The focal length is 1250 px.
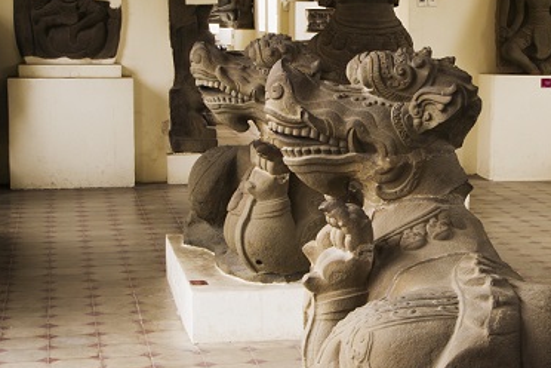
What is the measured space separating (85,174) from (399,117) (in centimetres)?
743

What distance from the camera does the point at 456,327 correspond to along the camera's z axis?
9.41 feet

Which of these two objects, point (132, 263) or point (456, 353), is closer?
point (456, 353)

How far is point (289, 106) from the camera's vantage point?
11.9 ft

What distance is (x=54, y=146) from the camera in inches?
419

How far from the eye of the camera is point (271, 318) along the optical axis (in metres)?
5.83

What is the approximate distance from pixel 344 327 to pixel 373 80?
2.76ft

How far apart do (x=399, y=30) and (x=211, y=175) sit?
6.61 feet

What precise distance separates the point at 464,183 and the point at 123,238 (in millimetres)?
5009

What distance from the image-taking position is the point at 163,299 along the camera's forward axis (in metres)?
6.72

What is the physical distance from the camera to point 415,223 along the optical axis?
11.2ft

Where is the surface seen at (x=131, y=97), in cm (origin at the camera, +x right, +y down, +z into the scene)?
(-120, -73, 1069)

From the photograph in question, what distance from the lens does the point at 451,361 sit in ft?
9.22

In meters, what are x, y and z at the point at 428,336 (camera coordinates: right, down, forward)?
(0.35, 0.35, 2.86)

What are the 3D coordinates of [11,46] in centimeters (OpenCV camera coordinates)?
(-225, -117, 1099)

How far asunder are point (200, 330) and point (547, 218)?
3977 mm

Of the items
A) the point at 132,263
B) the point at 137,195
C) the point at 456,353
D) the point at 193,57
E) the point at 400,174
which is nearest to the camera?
the point at 456,353

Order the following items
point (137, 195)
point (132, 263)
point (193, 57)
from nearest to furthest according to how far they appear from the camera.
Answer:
point (193, 57), point (132, 263), point (137, 195)

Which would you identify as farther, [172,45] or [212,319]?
[172,45]

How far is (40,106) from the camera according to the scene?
34.8 feet

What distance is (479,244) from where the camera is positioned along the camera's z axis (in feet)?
11.0

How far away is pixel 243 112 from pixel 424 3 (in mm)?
6034
